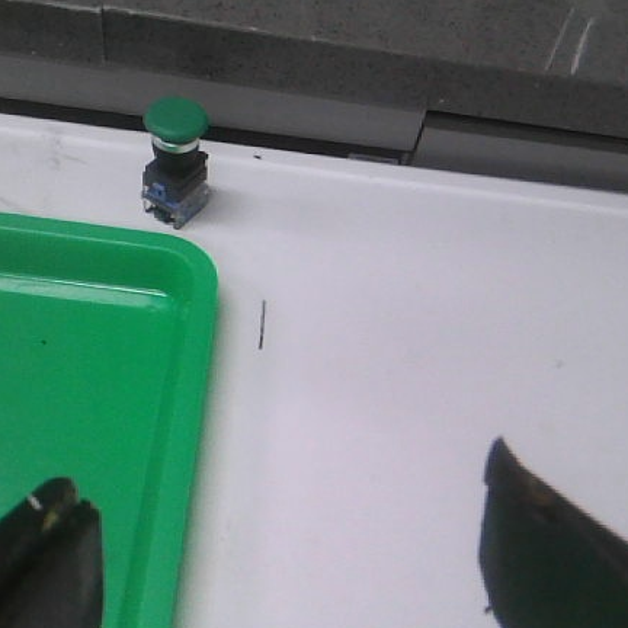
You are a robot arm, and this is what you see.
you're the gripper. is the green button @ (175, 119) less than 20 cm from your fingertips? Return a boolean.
False
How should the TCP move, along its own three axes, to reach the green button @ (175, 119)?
6.3 cm left, 3.8 cm up and 34.5 cm forward
